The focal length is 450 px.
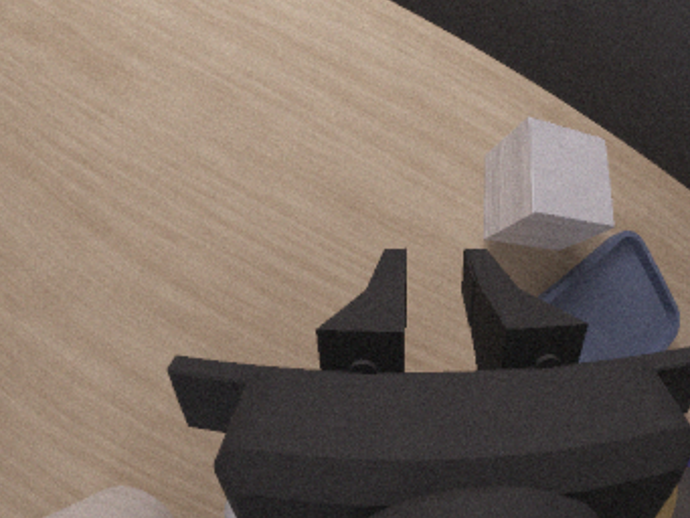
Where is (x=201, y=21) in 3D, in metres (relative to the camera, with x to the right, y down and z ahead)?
(-0.097, -0.147, 0.252)

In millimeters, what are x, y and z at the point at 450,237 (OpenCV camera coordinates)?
(60, -12, 255)

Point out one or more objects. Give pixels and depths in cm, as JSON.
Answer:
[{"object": "tray", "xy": [618, 300], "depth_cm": 26.6}, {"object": "cube", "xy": [547, 187], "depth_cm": 21.0}]

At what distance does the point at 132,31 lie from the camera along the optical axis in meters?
0.24

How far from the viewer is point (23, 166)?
0.21 m

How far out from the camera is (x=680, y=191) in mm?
304

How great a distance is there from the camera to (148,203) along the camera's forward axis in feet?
0.74

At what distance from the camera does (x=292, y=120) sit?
25.1 centimetres

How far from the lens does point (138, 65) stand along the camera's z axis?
0.24m

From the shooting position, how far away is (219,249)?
9.05 inches

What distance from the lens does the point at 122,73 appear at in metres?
0.24
